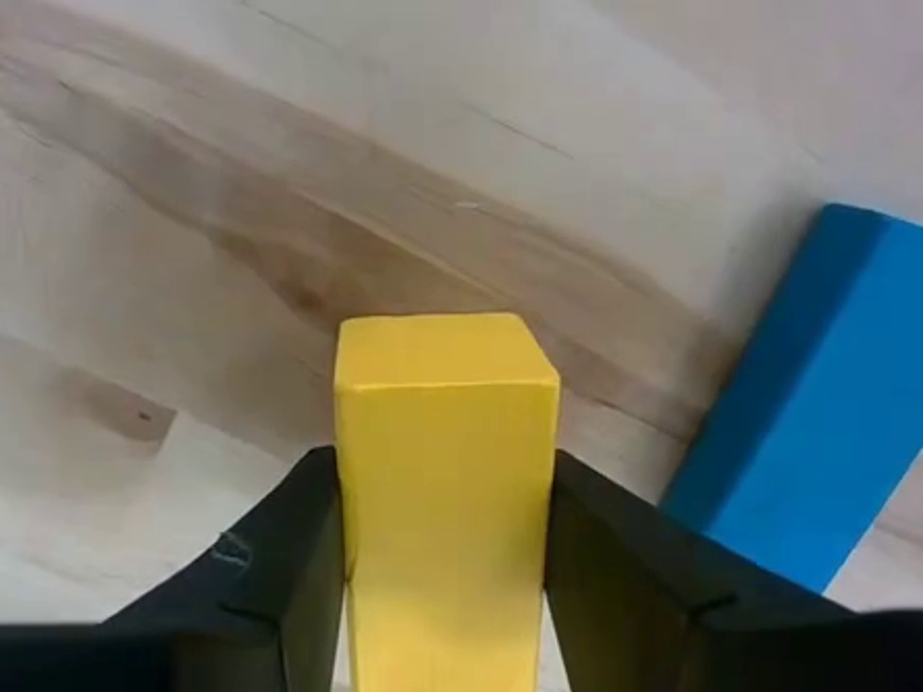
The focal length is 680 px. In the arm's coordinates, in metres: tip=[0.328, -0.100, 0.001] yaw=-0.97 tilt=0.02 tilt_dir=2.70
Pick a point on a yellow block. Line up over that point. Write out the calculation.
Yellow block: at (441, 518)
Spot straight below the gripper: (454, 484)
Gap right in the image: about -0.003 m
Gap up in the image: about 0.003 m
Image right, in the arm's axes = (cos(yaw), sin(yaw)) = (cos(-0.97), sin(-0.97)) = (0.565, -0.825)
Image up, in the arm's axes = (-sin(yaw), cos(yaw)) = (0.825, 0.565)
Move = gap right * image right + gap up * image up = -0.003 * (0.565, -0.825) + 0.003 * (0.825, 0.565) = (0.001, 0.004) m
New position = tip + move = (0.328, -0.100) + (0.001, 0.004) = (0.329, -0.096) m
Length of the move = sqrt(0.001^2 + 0.004^2) = 0.004 m
Lined up before moving (within 0.02 m)? 0.004 < 0.02, so yes
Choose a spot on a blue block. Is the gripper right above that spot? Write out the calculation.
Blue block: at (851, 416)
Spot straight below the gripper: (454, 484)
Gap right in the image: about 0.063 m
Gap up in the image: about 0.012 m
Image right, in the arm's axes = (cos(yaw), sin(yaw)) = (cos(-0.97), sin(-0.97)) = (0.565, -0.825)
Image up, in the arm's axes = (-sin(yaw), cos(yaw)) = (0.825, 0.565)
Move = gap right * image right + gap up * image up = 0.063 * (0.565, -0.825) + 0.012 * (0.825, 0.565) = (0.045, -0.045) m
New position = tip + move = (0.328, -0.100) + (0.045, -0.045) = (0.373, -0.145) m
Length of the move = sqrt(0.045^2 + (-0.045)^2) = 0.064 m
Lined up (within 0.02 m)? 0.064 >= 0.02, so no
